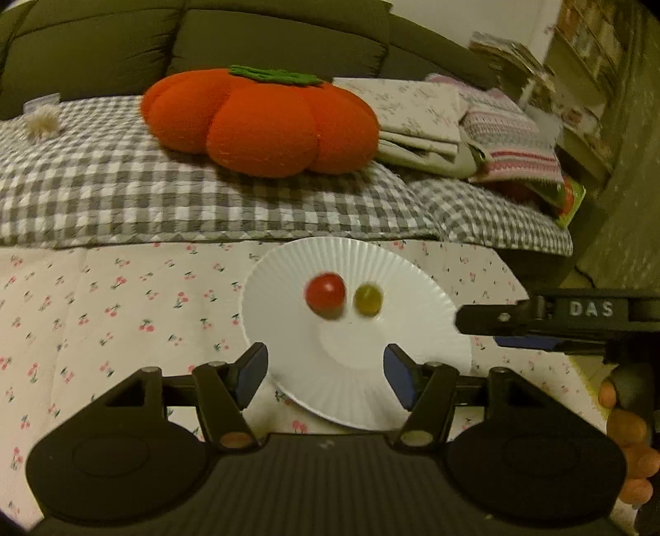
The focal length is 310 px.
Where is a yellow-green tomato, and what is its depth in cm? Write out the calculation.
Pixel: (367, 300)
Edge pixels: (368, 283), (368, 316)
Apparent size = 316 - 283 = 33 px
Actual size: about 3.2 cm
Depth = focal length * actual size / apparent size = 310 * 3.2 / 33 = 30.1 cm
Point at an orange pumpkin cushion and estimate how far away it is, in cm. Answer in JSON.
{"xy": [260, 129], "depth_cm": 29.9}
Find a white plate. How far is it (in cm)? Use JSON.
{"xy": [326, 363], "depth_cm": 25.4}
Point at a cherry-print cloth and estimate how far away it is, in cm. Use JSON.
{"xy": [86, 317], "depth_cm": 21.8}
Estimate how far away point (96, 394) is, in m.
0.176
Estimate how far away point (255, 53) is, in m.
0.624
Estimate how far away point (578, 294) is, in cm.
10.7
